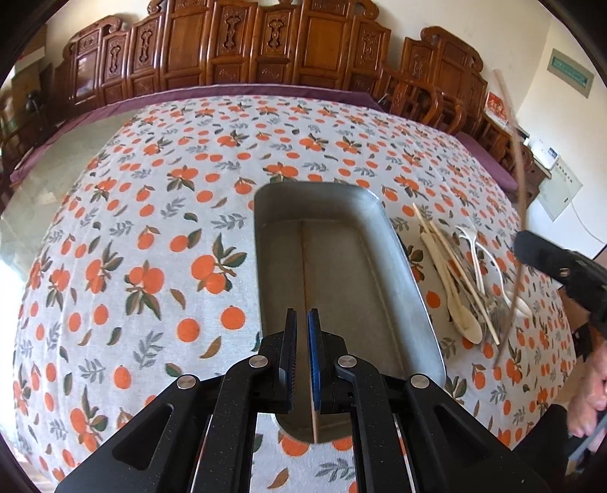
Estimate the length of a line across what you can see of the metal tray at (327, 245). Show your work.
Physical size ≈ 13.2 cm
Edges: (261, 323), (411, 270)
Size in the image = √((411 − 261)² + (323 − 270)²) = 159 px
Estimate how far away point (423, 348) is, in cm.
15.8
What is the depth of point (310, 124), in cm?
41.9
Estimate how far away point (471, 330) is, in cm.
19.7
